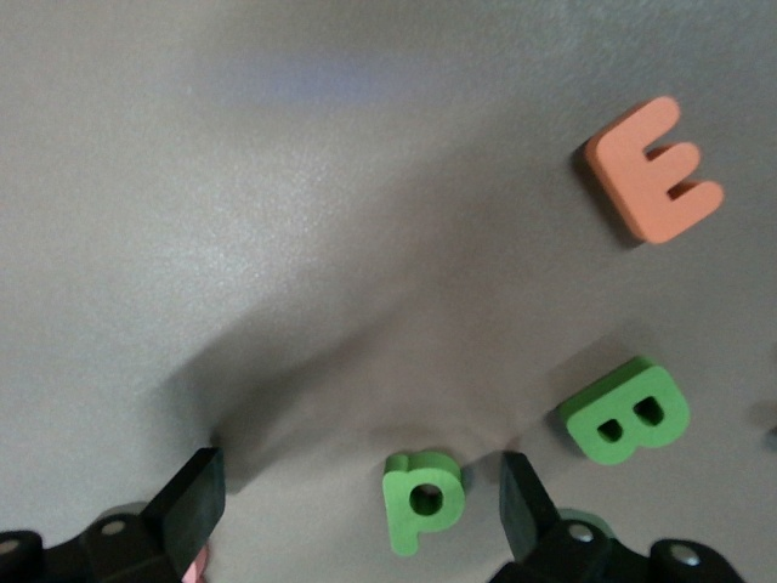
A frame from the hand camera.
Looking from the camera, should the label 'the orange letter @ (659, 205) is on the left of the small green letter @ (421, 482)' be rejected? Yes.
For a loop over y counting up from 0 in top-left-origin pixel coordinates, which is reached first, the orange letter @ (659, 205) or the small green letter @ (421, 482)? The orange letter.
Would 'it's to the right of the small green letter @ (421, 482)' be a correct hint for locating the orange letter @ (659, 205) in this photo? Yes.
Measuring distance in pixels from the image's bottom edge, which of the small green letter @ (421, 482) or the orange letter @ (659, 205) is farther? The orange letter.
